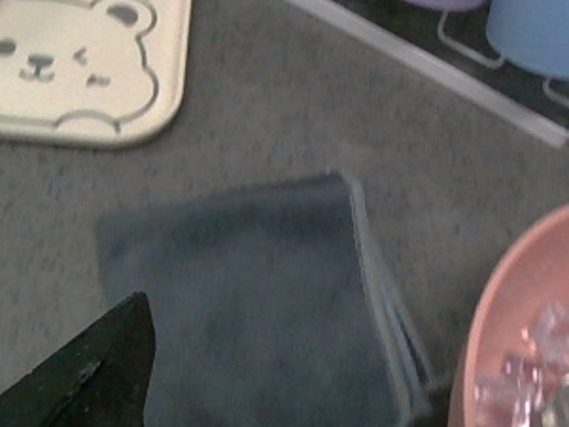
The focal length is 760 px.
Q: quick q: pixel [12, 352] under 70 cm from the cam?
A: Yes.
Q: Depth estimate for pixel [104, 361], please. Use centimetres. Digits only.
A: 9.1
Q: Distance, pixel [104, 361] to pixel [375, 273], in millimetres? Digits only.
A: 262
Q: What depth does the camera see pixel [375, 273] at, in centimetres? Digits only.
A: 34.5
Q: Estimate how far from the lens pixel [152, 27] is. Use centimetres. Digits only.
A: 42.4
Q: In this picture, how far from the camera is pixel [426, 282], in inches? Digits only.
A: 14.3
